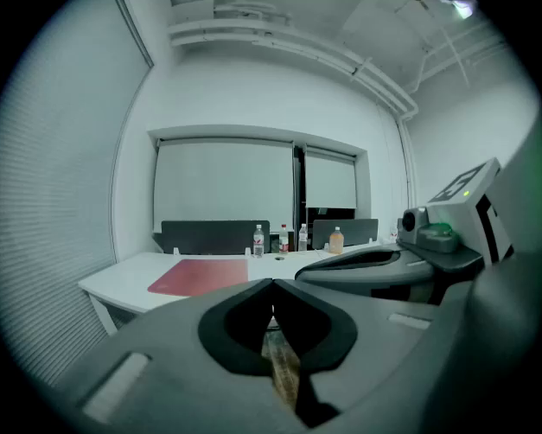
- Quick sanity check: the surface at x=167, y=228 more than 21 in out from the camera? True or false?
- True.
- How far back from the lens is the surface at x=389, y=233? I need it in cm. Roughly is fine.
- Approx. 131 cm.
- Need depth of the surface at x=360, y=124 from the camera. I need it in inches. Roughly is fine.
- Approx. 46 in.
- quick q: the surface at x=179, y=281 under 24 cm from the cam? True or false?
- False.
